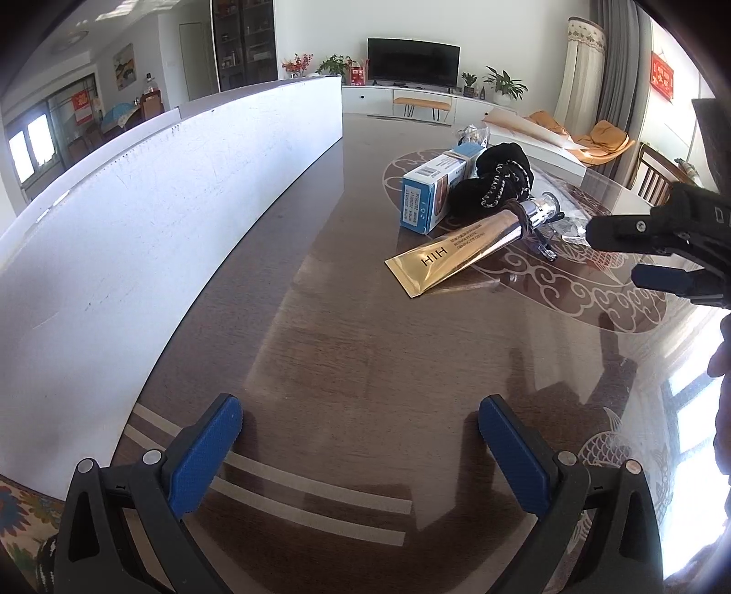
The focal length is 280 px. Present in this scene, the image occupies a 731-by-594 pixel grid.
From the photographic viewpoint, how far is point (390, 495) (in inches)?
3.63

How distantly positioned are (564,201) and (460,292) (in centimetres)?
21.8

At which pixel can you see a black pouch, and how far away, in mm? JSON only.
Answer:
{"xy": [495, 175], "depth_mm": 175}

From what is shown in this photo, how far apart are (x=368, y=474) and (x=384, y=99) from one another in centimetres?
296.4

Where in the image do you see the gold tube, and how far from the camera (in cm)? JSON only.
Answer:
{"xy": [450, 260], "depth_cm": 15.8}

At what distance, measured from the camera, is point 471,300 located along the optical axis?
0.507ft

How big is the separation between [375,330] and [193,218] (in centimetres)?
12.1

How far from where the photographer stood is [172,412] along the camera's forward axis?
110 mm

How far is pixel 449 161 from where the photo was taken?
0.191 meters

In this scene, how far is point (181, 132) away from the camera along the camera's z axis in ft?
0.328

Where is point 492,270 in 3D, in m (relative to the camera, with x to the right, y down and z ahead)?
(0.089, -0.031, 0.171)

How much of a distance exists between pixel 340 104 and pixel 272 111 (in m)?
0.202

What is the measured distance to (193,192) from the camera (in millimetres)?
127

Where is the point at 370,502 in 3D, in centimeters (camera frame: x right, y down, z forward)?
(0.5, 7.1, 9.1)

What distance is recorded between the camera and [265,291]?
0.524 feet

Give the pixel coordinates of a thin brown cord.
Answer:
(521,217)

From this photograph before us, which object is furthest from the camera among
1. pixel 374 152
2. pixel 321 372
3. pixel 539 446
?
pixel 374 152

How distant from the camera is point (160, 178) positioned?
10.0 cm

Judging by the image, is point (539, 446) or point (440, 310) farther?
point (440, 310)

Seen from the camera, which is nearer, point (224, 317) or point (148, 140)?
point (148, 140)

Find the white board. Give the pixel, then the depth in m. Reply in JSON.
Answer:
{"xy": [160, 214], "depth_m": 0.108}
